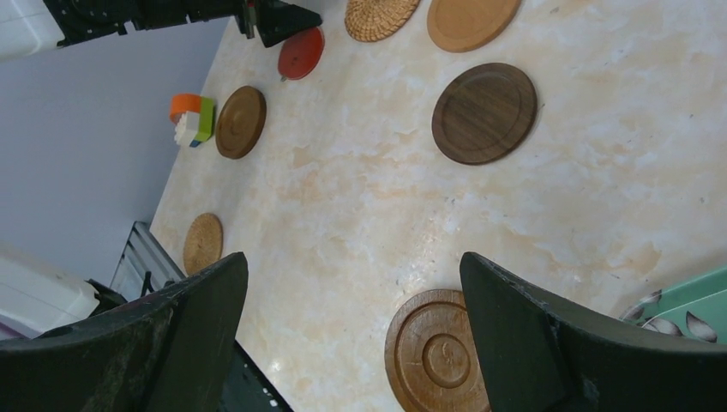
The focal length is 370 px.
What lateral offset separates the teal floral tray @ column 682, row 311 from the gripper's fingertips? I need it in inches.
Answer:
Right: 7.5 in.
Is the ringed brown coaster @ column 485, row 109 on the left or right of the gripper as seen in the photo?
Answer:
Right.
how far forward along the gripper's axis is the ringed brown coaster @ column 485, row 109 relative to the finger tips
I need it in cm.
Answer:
18.4 cm.
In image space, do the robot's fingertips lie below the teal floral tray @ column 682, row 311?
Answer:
No.
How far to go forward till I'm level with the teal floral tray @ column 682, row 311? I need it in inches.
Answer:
0.4 in.
